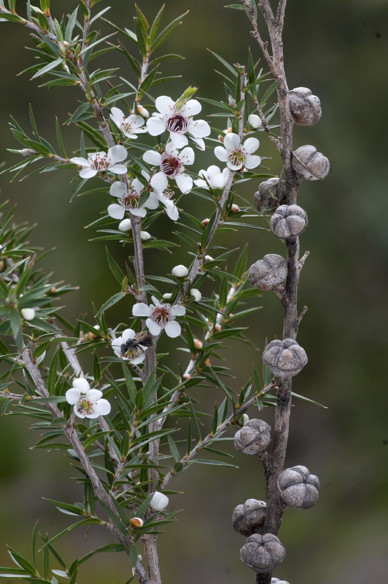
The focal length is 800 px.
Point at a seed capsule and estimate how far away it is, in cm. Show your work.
Pixel: (262, 552)
Edge pixels: (240, 554), (285, 550)
Apparent size = √((285 − 240)² + (554 − 550)²) = 45 px
Physical size ≈ 1.0 cm
Depth = focal length × physical size ÷ apparent size = 800 × 1.0 ÷ 45 = 17.8 cm
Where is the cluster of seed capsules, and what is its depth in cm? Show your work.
Pixel: (278, 350)
Edge pixels: (271, 581), (299, 87)
Apparent size = √((299 − 271)² + (581 − 87)²) = 495 px
Physical size ≈ 10.9 cm
Depth = focal length × physical size ÷ apparent size = 800 × 10.9 ÷ 495 = 17.6 cm
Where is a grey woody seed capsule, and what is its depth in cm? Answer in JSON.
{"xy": [284, 357], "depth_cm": 17.2}
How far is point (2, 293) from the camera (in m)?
0.153
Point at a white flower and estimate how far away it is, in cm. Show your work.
Pixel: (178, 121)
Edge pixels: (153, 113), (208, 133)
Apparent size = √((208 − 153)² + (133 − 113)²) = 59 px
Physical size ≈ 1.3 cm
Depth = focal length × physical size ÷ apparent size = 800 × 1.3 ÷ 59 = 17.6 cm
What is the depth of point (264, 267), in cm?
17.5
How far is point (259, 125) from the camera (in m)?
0.186
